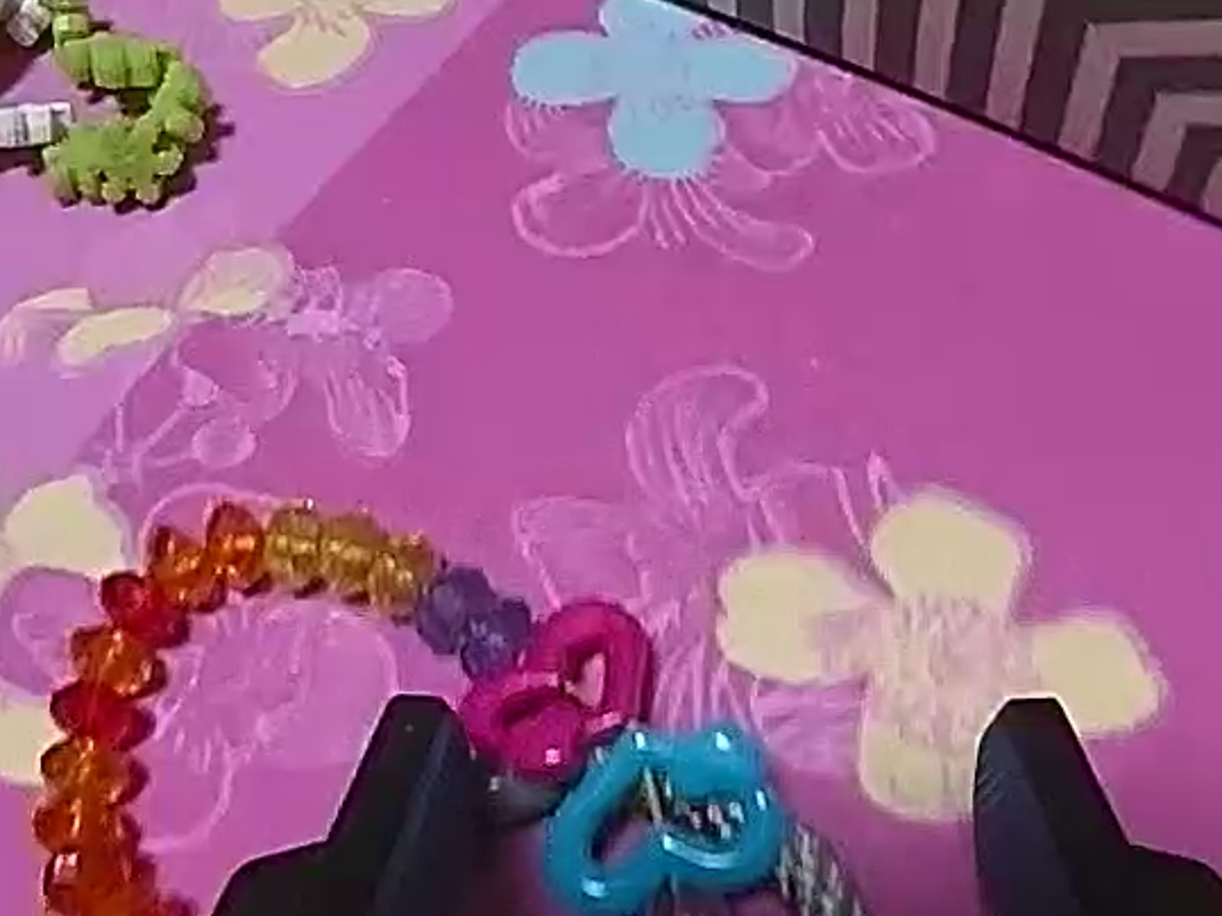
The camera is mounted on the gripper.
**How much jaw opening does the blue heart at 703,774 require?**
15 mm

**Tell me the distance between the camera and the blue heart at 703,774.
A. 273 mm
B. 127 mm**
B

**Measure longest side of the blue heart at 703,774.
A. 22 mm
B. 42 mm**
A

